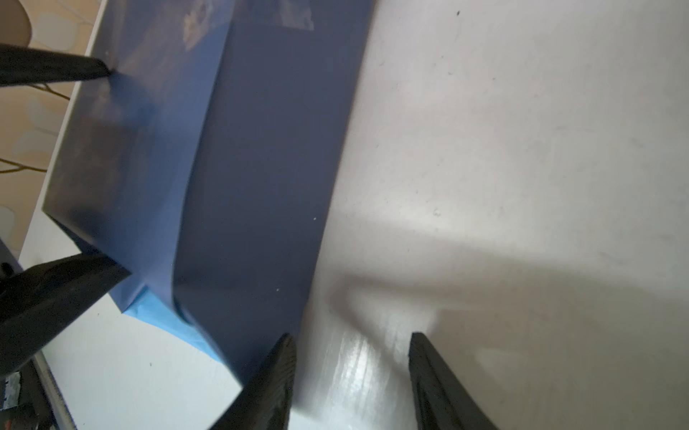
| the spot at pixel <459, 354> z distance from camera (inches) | 3.7 |
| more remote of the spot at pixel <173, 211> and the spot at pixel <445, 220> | spot at pixel <445, 220> |
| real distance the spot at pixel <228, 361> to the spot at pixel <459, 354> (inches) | 3.5 |
